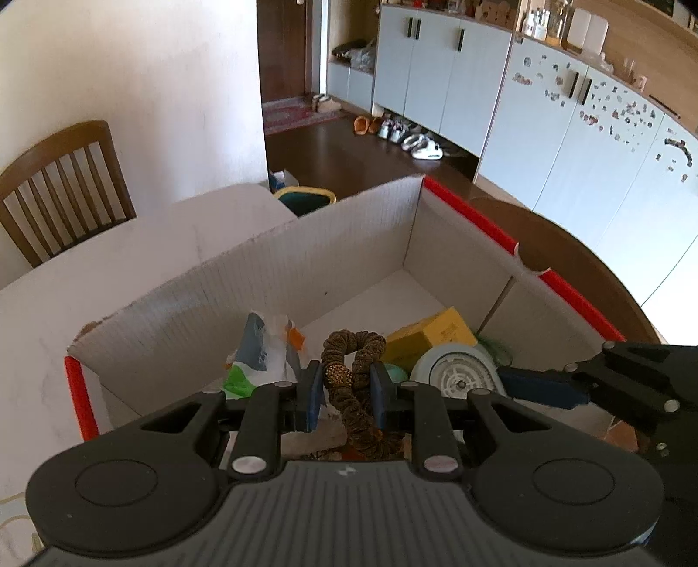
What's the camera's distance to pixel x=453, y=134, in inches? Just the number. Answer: 68.7
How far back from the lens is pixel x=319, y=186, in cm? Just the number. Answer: 173.6
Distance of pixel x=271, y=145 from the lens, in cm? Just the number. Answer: 201.9
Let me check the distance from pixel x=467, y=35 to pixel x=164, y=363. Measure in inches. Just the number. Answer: 76.4
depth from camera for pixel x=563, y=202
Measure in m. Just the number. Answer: 1.350
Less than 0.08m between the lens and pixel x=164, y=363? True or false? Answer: false
